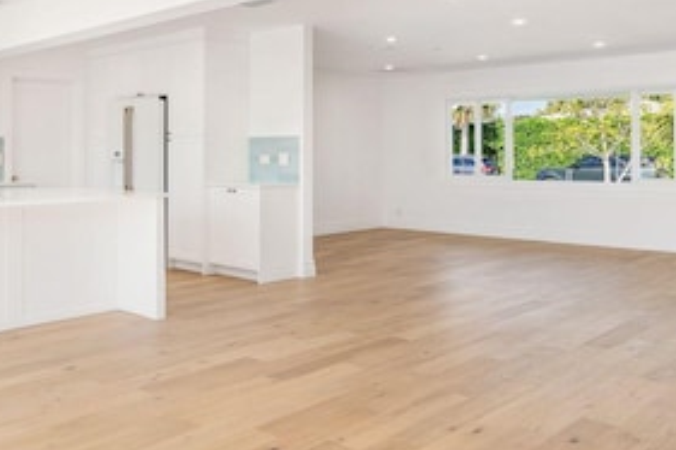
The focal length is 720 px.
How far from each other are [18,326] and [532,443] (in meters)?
3.27

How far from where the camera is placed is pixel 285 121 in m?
7.53

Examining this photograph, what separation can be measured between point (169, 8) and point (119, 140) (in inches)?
149

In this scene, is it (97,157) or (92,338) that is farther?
(97,157)

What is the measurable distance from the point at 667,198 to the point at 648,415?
675 cm

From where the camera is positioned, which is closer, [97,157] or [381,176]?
[97,157]

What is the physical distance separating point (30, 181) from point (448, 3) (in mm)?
5026

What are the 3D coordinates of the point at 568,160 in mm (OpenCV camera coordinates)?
(3097, -946, 10682)

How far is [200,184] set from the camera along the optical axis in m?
7.44

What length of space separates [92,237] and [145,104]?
117 inches

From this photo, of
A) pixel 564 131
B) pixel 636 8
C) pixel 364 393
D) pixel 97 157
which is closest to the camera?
pixel 364 393

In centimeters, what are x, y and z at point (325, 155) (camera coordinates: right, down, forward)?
(-23, -106, 1087)

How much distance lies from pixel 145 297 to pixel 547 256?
5.57 meters

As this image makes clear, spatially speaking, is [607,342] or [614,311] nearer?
[607,342]

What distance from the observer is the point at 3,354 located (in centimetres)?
411

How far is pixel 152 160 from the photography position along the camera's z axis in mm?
7758

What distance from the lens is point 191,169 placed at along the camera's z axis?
754 cm

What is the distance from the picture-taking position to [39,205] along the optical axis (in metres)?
4.71

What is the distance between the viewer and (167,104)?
767 centimetres

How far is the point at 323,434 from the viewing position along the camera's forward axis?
10.7 feet

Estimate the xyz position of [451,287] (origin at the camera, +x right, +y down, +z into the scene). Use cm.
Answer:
(98, 54, 698)

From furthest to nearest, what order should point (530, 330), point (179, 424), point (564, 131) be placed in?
point (564, 131)
point (530, 330)
point (179, 424)

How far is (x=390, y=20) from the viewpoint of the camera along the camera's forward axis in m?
6.96
